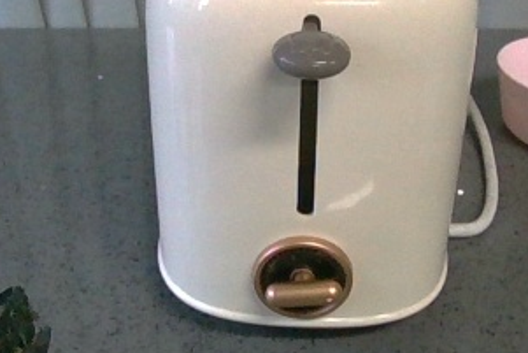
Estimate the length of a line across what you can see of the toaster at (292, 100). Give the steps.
Real size: about 11.5 cm
Edges: (151, 100), (467, 100)
Size in the image = 467 - 151 = 316 px
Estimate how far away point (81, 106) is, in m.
0.50
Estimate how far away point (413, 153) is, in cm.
25.0
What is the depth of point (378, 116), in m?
0.24
